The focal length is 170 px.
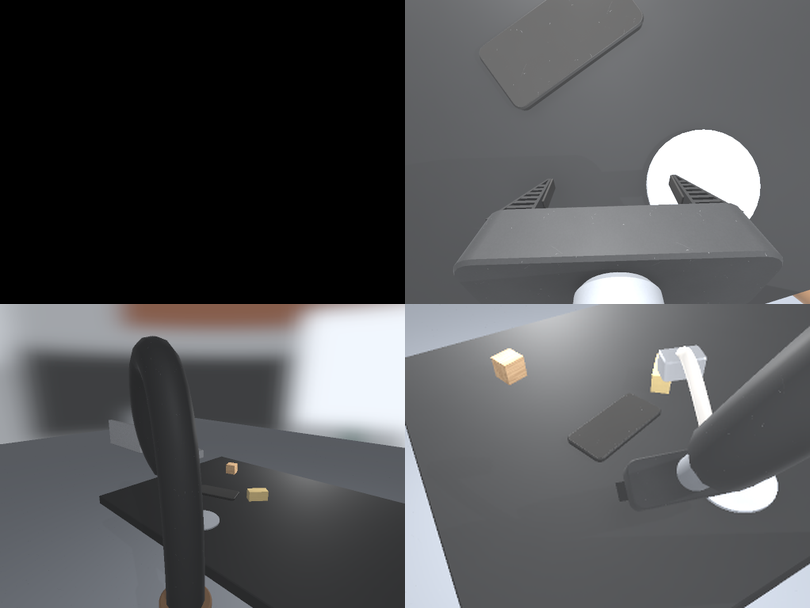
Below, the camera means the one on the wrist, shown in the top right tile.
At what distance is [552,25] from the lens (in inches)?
5.89

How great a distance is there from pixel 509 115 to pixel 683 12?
0.623 ft

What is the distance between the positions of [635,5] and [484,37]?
14.3cm

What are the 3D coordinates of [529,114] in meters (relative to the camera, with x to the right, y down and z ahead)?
(-0.073, -0.035, 0.157)

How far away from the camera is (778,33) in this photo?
15.7 centimetres

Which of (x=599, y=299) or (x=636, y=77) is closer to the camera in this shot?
(x=599, y=299)

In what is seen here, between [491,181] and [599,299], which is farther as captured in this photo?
[491,181]

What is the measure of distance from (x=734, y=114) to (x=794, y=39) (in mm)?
90

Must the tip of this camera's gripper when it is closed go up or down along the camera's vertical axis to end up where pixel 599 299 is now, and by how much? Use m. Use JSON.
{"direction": "down", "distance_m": 0.028}

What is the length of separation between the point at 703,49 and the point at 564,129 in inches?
5.94

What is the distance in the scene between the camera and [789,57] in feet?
0.513

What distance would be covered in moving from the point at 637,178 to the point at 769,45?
0.575 feet

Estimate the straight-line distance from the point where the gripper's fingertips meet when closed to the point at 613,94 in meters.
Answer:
0.080

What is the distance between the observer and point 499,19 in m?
0.158

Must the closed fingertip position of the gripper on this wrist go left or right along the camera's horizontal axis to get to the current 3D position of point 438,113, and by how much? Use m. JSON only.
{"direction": "left", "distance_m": 0.163}

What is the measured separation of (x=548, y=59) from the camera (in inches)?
5.88

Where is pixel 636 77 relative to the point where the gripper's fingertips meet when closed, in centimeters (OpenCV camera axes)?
(2.3, -9.6, 0.9)

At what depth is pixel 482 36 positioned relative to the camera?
0.519ft

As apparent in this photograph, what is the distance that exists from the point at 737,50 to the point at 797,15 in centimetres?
6.5

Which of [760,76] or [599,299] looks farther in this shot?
[760,76]

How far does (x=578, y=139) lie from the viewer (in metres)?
0.157

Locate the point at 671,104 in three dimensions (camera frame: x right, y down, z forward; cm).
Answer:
(6.0, -4.4, 15.7)

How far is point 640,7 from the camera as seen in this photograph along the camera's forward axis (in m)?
0.157

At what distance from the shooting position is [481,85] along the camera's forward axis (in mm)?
158

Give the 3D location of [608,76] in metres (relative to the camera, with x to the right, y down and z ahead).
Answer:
(0.001, -0.071, 0.157)
